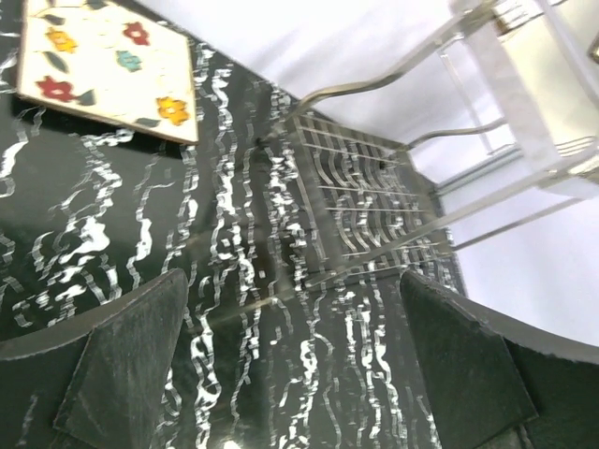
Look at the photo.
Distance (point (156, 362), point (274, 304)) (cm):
40.8
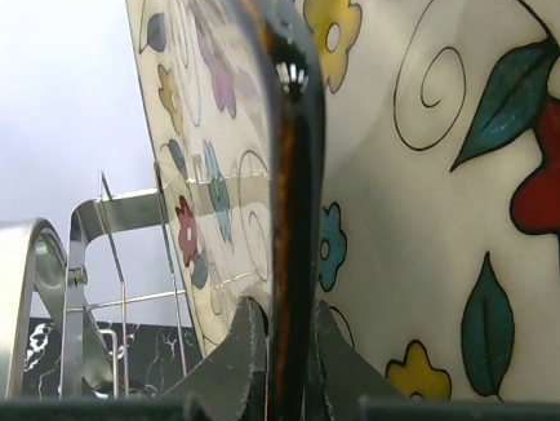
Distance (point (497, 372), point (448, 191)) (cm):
4.8
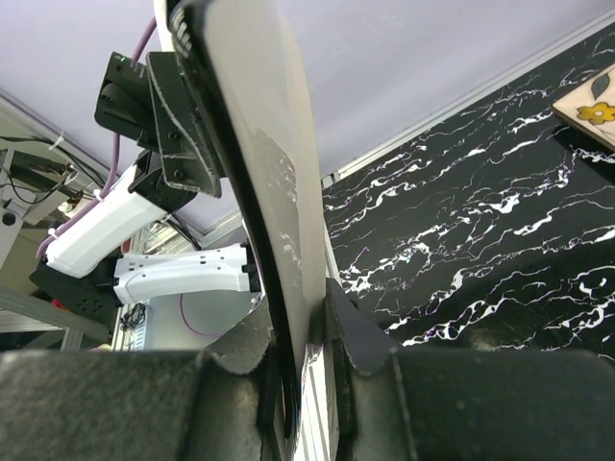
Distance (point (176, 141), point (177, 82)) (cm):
4.5
